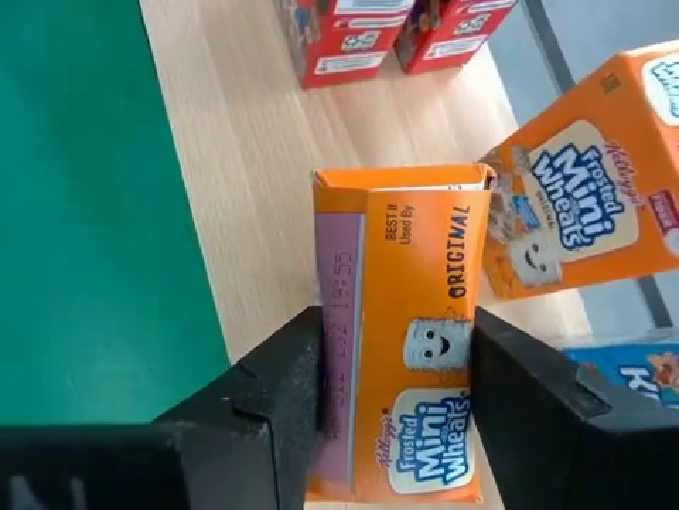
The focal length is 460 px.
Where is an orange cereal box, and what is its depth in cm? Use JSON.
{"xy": [401, 217], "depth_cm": 8.6}
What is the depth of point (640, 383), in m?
0.169
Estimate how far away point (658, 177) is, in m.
0.148
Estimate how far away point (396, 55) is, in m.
0.267
